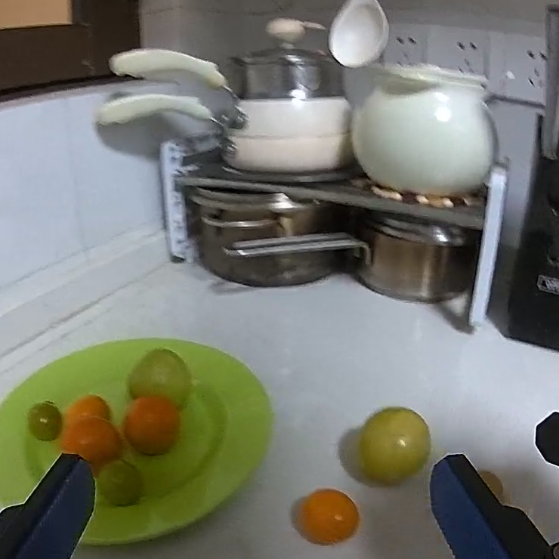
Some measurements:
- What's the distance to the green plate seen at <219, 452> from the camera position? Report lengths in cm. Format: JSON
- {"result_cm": 31.2}
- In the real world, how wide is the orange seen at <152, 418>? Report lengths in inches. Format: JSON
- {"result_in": 1.5}
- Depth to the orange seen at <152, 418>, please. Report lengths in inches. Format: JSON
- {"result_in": 11.9}
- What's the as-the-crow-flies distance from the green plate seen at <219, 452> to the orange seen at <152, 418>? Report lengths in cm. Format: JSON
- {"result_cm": 5.2}
